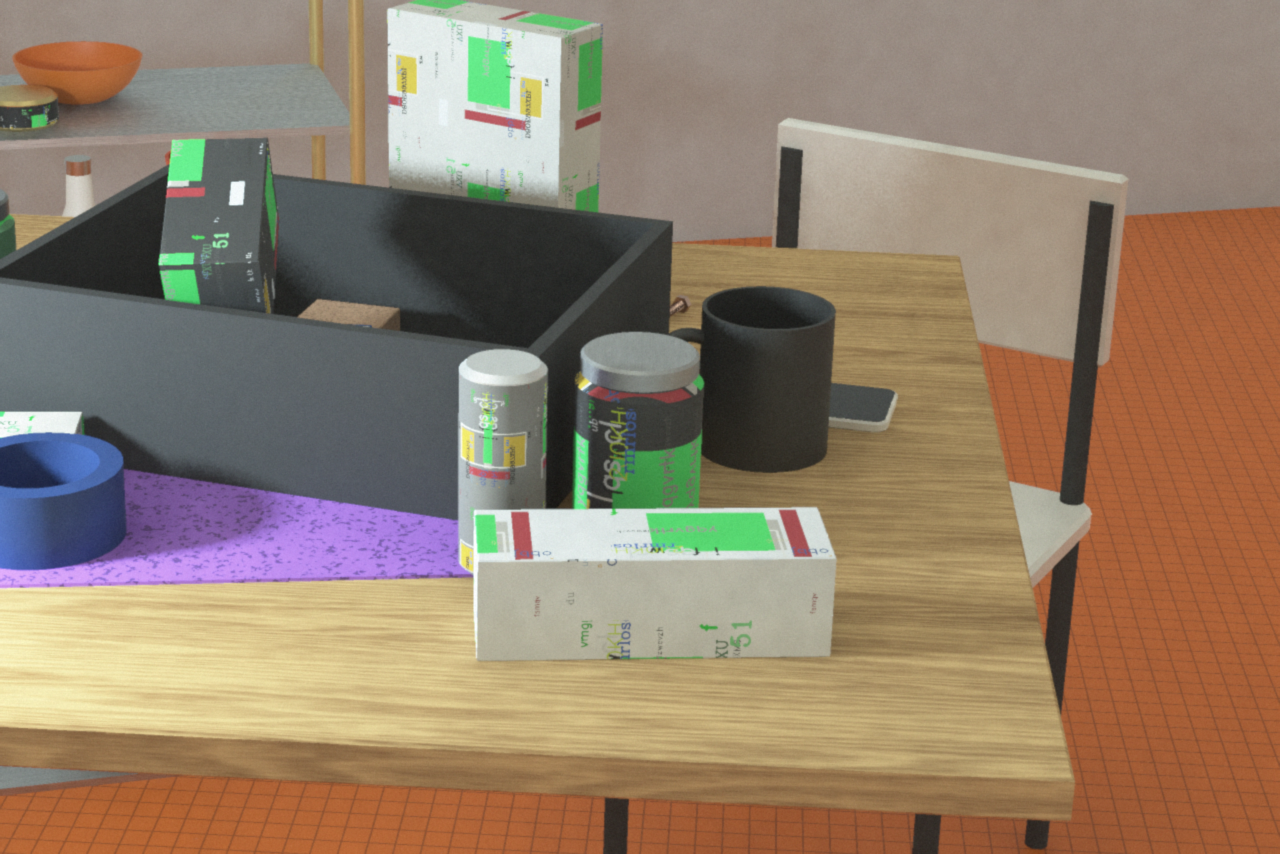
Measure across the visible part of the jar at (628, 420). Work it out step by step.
Real size: about 7.9 cm
Opposite edges: (574, 419), (701, 422)
Size in the image = sqrt((701 - 574)^2 + (422 - 419)^2) = 127 px
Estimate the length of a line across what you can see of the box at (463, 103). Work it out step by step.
Real size: about 18.0 cm
Opposite edges: (388, 102), (600, 107)
Size in the image = sqrt((600 - 388)^2 + (107 - 102)^2) = 212 px
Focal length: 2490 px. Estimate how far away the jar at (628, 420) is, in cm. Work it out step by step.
Depth = focal length * real size / size in the image = 2490 * 7.9 / 127 = 154.9 cm
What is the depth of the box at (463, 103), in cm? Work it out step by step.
Depth = focal length * real size / size in the image = 2490 * 18.0 / 212 = 211.4 cm
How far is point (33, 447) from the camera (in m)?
1.580
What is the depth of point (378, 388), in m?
1.583
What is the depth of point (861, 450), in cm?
173.7
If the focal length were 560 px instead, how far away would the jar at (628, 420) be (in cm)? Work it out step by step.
Depth = focal length * real size / size in the image = 560 * 7.9 / 127 = 34.8 cm
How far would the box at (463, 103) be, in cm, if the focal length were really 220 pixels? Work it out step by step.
Depth = focal length * real size / size in the image = 220 * 18.0 / 212 = 18.7 cm
